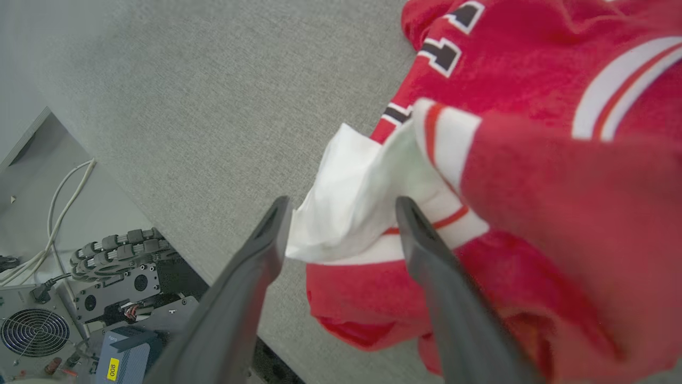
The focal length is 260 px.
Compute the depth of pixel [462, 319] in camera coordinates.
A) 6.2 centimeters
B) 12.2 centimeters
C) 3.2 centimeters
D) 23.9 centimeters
A

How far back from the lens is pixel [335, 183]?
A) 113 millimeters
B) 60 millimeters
A

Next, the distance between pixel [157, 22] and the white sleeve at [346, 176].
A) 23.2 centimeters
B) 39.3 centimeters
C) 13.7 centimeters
A

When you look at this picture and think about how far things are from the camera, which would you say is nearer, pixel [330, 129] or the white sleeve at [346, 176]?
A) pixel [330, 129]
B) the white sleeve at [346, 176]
B

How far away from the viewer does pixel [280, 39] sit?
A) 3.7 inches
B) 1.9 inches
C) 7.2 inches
C

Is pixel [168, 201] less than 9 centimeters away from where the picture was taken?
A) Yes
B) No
B

